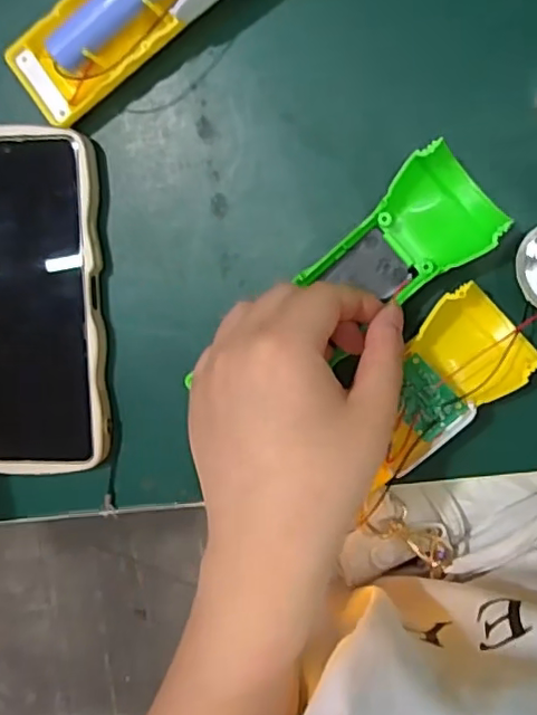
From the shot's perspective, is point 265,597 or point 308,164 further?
point 308,164

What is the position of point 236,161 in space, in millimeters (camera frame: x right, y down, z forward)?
(-15, -96, 320)

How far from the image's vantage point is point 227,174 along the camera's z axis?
1.054 feet

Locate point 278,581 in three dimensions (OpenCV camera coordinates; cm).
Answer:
(0.4, 8.0, 23.7)

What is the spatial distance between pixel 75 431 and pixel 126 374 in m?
0.037

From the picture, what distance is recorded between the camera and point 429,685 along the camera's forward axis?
20.1cm

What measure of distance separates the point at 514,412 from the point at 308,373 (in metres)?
0.130

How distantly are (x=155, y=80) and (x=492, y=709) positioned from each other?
0.297 meters

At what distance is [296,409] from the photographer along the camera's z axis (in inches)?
9.20

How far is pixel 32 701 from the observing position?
1.286 metres

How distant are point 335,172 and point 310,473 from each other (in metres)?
0.154

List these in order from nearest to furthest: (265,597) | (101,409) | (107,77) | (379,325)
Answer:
(265,597) < (379,325) < (107,77) < (101,409)

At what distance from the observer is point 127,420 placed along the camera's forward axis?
0.350 m

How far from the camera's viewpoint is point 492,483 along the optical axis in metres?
0.344

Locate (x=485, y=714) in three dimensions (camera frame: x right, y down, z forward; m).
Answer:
(0.061, 0.100, 0.182)

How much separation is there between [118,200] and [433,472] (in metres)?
0.207

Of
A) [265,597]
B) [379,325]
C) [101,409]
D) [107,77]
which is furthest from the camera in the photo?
[101,409]

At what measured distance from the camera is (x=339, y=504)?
242mm

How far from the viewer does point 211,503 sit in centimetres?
25.9

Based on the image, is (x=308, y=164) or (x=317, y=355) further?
(x=308, y=164)

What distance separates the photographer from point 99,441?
342mm

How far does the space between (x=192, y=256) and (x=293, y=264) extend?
0.051m

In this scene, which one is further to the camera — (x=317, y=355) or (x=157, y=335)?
(x=157, y=335)
